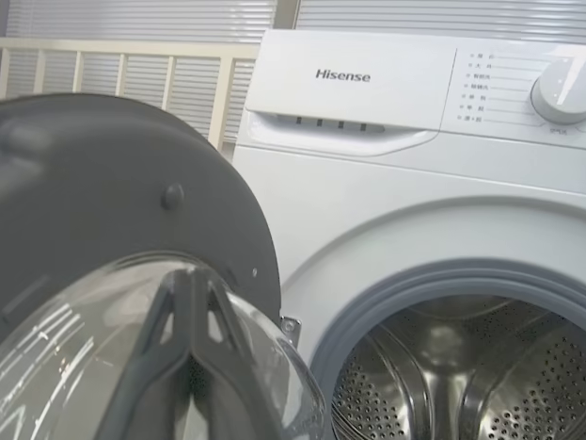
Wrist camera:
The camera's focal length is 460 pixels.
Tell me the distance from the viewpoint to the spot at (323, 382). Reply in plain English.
In camera coordinates, the spot at (323, 382) has a depth of 53 centimeters.
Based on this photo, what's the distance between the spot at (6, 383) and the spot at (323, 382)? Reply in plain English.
As the crow flies, the spot at (6, 383) to the spot at (323, 382) is 40 centimeters.
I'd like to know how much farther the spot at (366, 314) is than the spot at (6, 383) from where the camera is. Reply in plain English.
The depth of the spot at (366, 314) exceeds that of the spot at (6, 383) by 35 centimeters.
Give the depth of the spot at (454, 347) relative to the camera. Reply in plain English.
The z-distance from the camera to the spot at (454, 347) is 79 centimeters.
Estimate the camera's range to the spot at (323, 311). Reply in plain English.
Seen from the camera, the spot at (323, 311) lies at a depth of 53 centimeters.
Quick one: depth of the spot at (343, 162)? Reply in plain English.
The z-distance from the camera to the spot at (343, 162) is 50 centimeters.
